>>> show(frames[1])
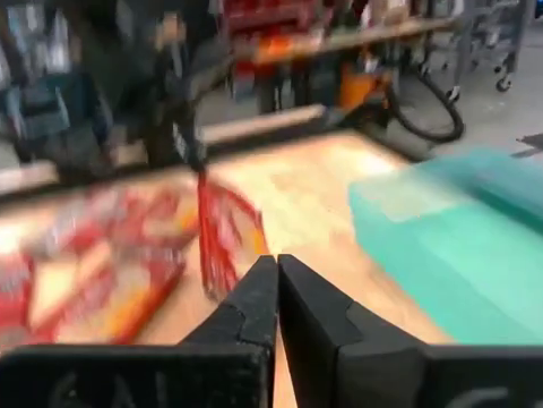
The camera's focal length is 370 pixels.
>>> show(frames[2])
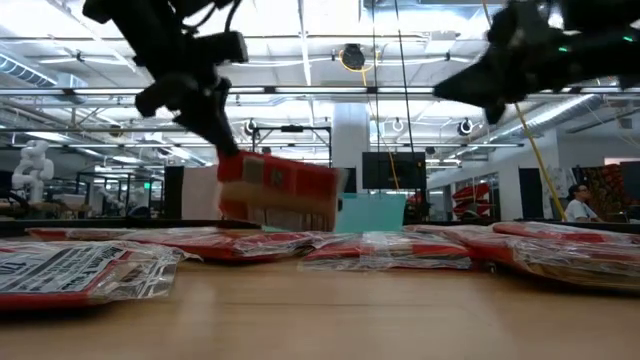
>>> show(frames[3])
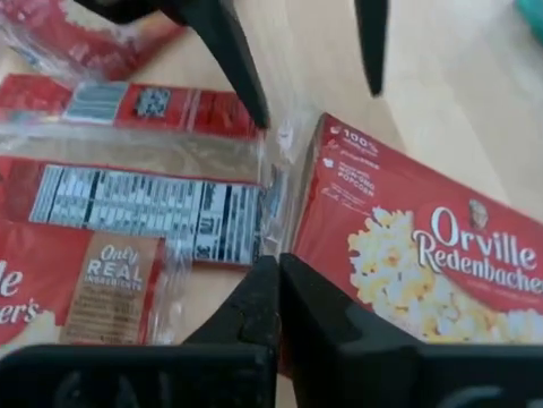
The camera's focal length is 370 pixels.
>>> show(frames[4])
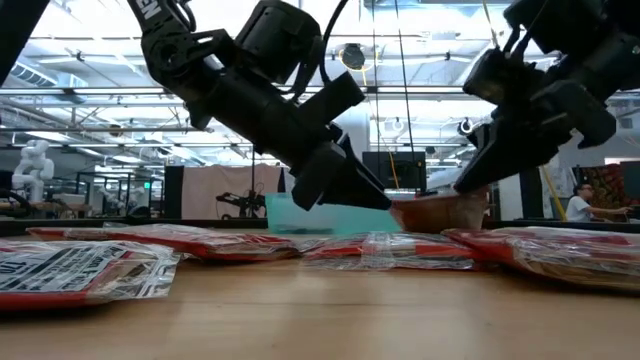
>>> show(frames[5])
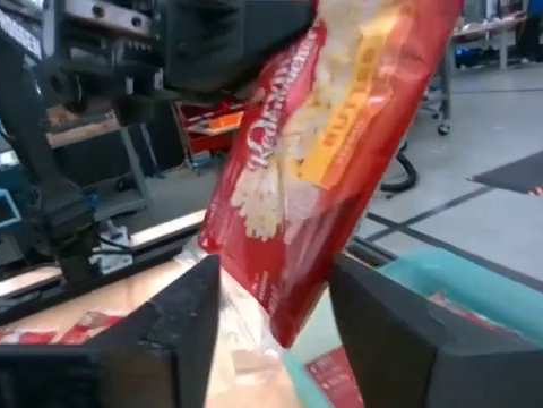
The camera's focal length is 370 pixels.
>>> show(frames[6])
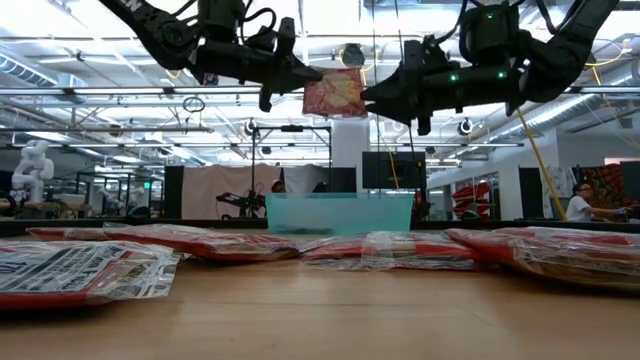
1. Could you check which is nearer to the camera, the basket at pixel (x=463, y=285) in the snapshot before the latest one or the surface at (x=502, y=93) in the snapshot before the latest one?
That would be the basket at pixel (x=463, y=285) in the snapshot before the latest one.
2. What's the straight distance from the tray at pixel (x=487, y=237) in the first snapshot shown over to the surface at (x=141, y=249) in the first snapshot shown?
Looks like 37.4 cm.
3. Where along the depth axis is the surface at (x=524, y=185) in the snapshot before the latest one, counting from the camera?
I'd estimate 243.1 cm.
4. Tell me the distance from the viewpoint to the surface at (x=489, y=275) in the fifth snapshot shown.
I'd say 31.8 cm.
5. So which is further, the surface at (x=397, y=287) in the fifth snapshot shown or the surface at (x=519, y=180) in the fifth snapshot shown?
The surface at (x=519, y=180) in the fifth snapshot shown is further away.
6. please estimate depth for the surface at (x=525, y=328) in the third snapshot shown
14.0 cm or so.
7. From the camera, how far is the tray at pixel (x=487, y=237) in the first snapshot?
Roughly 39.5 cm from the viewpoint.
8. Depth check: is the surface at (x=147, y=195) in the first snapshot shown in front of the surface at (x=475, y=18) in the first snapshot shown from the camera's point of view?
yes
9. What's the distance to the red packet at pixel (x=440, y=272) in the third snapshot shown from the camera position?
Somewhere near 13.9 cm.
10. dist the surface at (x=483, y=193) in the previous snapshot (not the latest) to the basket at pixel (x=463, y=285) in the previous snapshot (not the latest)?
They're about 245.6 cm apart.
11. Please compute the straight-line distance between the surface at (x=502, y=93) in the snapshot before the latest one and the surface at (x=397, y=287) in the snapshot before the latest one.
About 560.1 cm, straight-line.
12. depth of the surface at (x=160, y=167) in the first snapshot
Looks like 65.2 cm.
